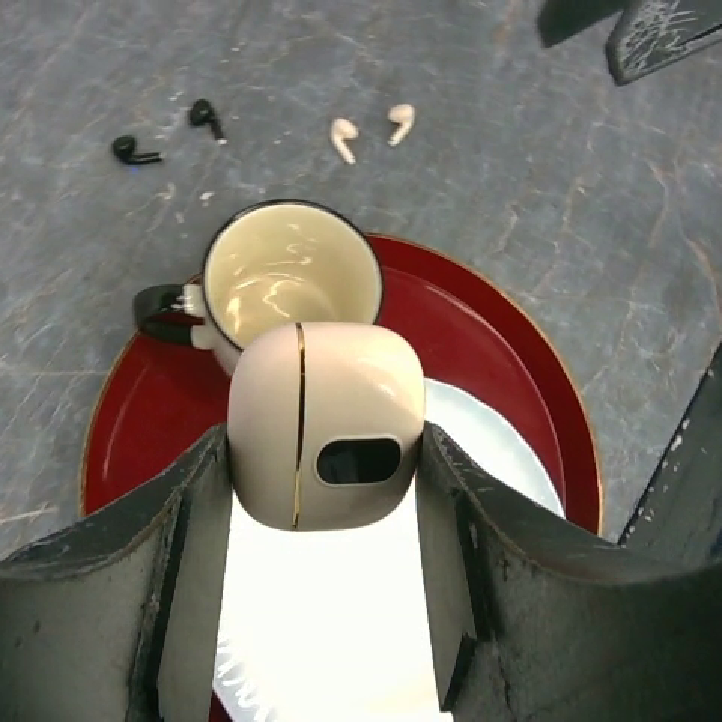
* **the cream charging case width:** 4.3 cm
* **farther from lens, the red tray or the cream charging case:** the red tray
